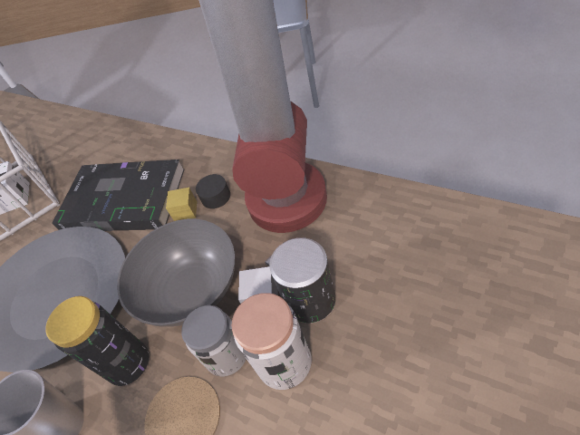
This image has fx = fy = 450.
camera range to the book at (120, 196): 82.8cm.
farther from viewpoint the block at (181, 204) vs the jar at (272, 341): The block.
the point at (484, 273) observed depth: 63.2cm.
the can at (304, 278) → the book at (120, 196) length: 44.1cm.
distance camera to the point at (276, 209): 72.8cm.
